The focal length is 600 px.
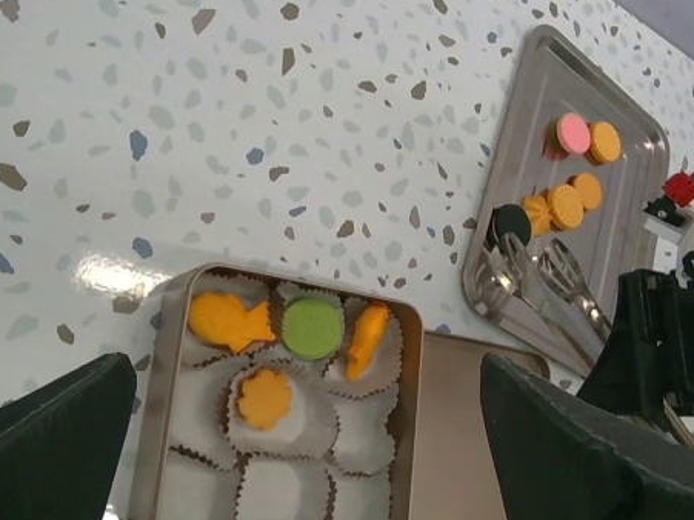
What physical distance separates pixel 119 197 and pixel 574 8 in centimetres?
58.2

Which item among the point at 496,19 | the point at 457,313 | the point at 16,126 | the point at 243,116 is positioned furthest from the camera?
the point at 496,19

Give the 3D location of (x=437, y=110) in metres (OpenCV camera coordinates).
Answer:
(0.086, -0.142, 0.572)

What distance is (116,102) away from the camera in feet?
1.362

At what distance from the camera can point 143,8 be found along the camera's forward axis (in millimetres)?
435

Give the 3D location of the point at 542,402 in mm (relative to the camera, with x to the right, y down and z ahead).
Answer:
(35, 25, 107)

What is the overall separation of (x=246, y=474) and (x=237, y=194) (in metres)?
0.202

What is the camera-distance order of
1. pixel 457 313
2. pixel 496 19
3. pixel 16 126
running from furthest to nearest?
pixel 496 19
pixel 457 313
pixel 16 126

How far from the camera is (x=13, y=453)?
9.1 centimetres

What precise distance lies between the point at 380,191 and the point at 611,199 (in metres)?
0.323

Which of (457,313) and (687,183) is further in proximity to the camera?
(457,313)

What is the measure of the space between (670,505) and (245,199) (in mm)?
412

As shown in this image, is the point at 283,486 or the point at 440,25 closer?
the point at 283,486

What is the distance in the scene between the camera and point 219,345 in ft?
1.359

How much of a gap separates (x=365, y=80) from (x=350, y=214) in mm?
125

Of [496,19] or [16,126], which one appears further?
[496,19]

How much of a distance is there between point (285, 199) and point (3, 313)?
0.697 feet

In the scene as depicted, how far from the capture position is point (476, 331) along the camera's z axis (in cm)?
55.6

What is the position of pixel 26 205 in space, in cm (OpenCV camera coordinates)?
(-20.3, -3.5, 37.6)

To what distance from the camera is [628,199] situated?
27.92 inches

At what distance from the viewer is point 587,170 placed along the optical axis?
0.676 meters

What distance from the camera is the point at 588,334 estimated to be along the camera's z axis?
0.630 metres

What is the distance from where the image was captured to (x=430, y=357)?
521mm
